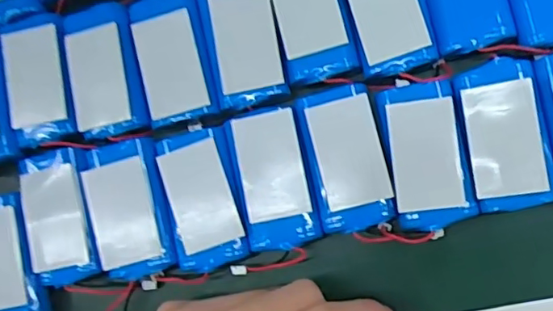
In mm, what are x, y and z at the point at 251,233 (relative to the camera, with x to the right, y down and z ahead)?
(-12, 37, 272)

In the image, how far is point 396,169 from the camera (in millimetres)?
260

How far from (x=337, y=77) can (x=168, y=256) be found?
0.122 meters

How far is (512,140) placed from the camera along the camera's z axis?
248 mm

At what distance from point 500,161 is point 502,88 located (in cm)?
3.3

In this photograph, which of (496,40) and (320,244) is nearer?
(496,40)

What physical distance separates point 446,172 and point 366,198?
0.039 meters

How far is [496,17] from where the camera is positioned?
260 mm

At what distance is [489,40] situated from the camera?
259mm

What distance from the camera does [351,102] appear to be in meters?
0.265

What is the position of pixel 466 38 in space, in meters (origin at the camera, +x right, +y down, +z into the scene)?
(0.089, -0.055, 0.261)

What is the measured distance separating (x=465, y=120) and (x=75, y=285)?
8.21 inches

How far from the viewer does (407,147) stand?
0.260m

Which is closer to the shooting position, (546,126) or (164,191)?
(546,126)

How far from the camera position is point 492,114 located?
25.0 cm

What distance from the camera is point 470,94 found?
0.255m

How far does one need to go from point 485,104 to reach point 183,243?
0.158m

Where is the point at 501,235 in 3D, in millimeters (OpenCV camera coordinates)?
(110, 39, 269)

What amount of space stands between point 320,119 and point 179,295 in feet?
0.389

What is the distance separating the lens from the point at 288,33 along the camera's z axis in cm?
27.4

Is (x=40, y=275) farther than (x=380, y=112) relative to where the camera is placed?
Yes
